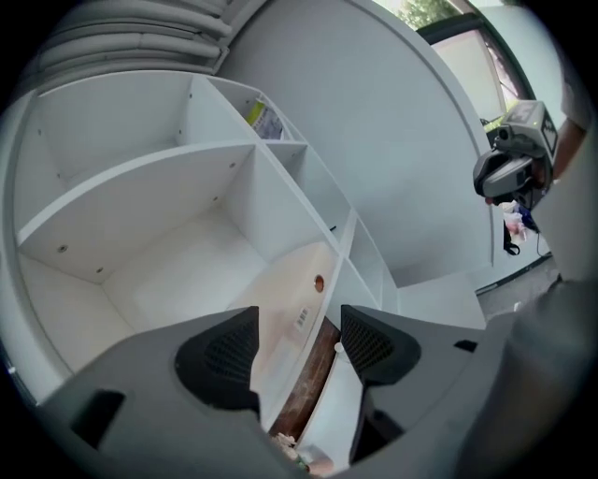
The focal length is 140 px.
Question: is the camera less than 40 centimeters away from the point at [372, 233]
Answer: nope

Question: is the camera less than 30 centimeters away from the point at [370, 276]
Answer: nope

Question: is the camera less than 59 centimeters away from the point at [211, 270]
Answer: yep

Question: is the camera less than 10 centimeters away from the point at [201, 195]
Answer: nope

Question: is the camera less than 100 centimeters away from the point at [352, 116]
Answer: yep

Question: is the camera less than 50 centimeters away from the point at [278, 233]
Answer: yep

